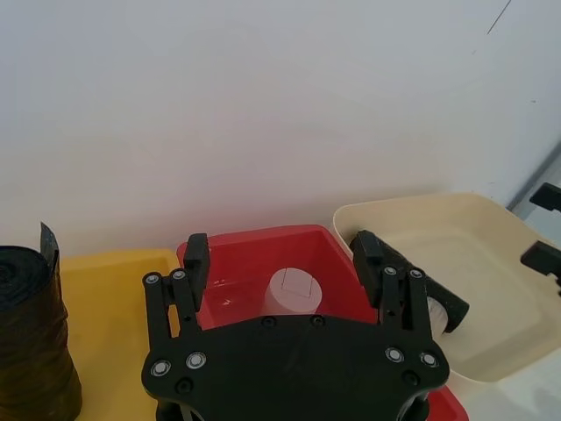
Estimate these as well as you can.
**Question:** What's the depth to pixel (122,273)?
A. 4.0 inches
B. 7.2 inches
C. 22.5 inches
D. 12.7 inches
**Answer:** D. 12.7 inches

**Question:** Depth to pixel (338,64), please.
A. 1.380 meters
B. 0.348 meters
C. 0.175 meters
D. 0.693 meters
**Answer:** B. 0.348 meters

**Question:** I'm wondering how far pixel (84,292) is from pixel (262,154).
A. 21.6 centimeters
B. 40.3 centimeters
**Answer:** A. 21.6 centimeters

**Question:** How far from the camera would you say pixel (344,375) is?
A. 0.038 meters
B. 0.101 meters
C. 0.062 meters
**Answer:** B. 0.101 meters

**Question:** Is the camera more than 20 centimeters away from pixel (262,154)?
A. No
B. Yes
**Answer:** B. Yes

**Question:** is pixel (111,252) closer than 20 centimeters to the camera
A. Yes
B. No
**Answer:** B. No

